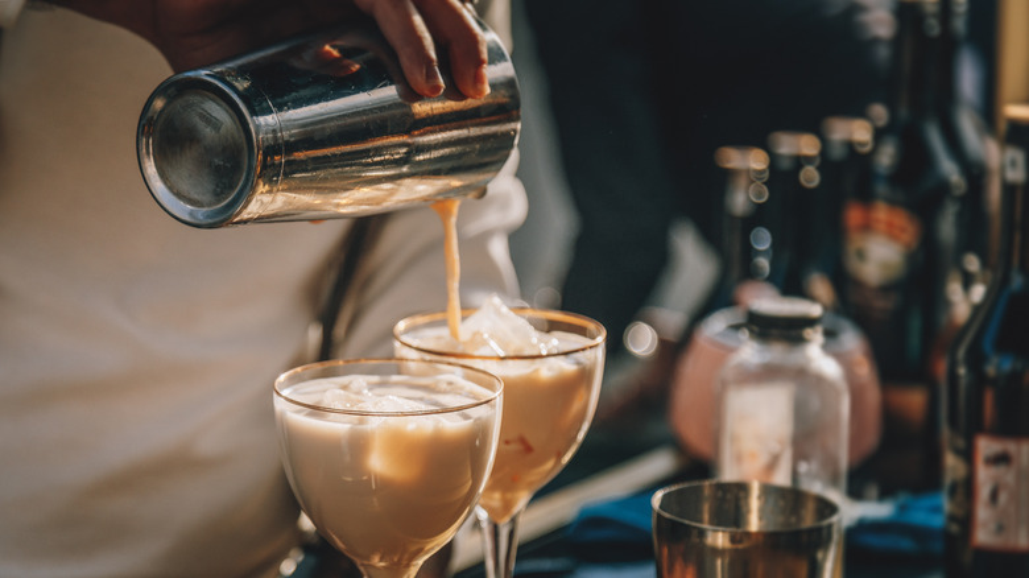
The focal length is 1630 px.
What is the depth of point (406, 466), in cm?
63.7
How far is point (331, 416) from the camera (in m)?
0.633
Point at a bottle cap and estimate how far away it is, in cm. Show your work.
Position in the image: (784, 314)
Edge pixels: (747, 314), (822, 313)
Size in the image = √((822 - 747)² + (314 - 313)²) = 75 px
Actual size ≈ 4.0 cm
Distance from the camera = focal length · actual size / size in the image = 1630 · 4.0 / 75 = 86.9 cm
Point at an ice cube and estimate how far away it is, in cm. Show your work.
Position in the image: (500, 331)
Edge pixels: (462, 323), (544, 342)
Size in the image = √((544 - 462)² + (342 - 323)²) = 84 px
Actual size ≈ 3.8 cm
Distance from the camera = focal length · actual size / size in the image = 1630 · 3.8 / 84 = 73.7 cm
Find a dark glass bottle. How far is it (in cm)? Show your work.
Position in the image: (834, 197)
Edge pixels: (819, 302), (850, 116)
Size in the image = √((850 - 819)² + (302 - 116)²) = 189 px
Actual size ≈ 12.1 cm
Distance from the camera = focal length · actual size / size in the image = 1630 · 12.1 / 189 = 104.4 cm
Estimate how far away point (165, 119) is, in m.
0.603
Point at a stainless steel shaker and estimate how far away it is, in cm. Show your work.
Position in the image: (321, 135)
Edge pixels: (139, 148), (519, 119)
Size in the image = √((519 - 139)² + (148 - 119)²) = 381 px
Actual size ≈ 14.6 cm
Distance from the camera = focal length · actual size / size in the image = 1630 · 14.6 / 381 = 62.5 cm
